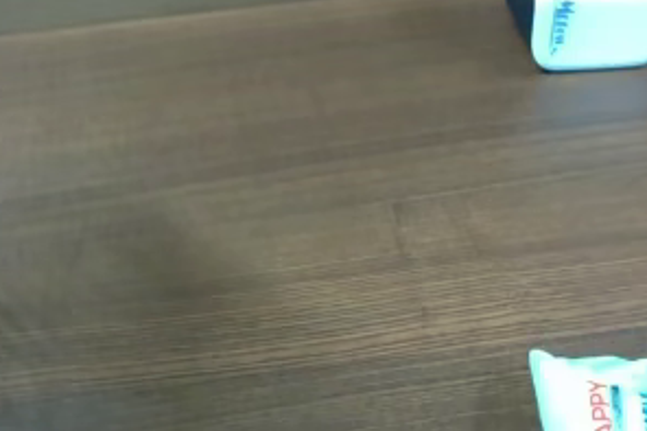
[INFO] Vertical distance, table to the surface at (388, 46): 0.000 m
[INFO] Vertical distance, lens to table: 0.234 m
